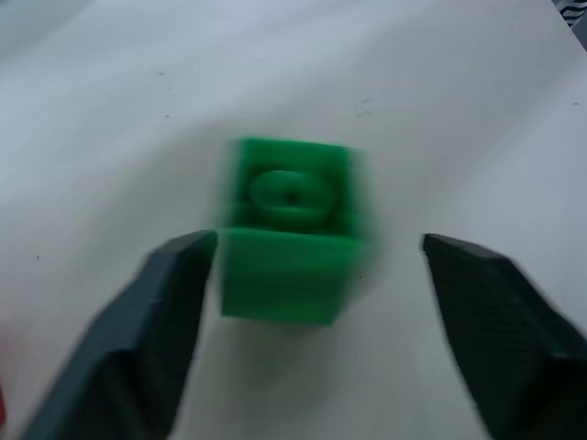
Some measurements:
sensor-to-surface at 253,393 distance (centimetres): 9.8
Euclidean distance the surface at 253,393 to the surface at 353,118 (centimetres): 11.4
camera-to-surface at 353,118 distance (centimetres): 15.6
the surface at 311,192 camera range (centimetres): 10.2
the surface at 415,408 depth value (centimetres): 9.4
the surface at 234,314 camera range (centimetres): 10.2
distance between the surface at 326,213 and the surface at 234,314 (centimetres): 3.9
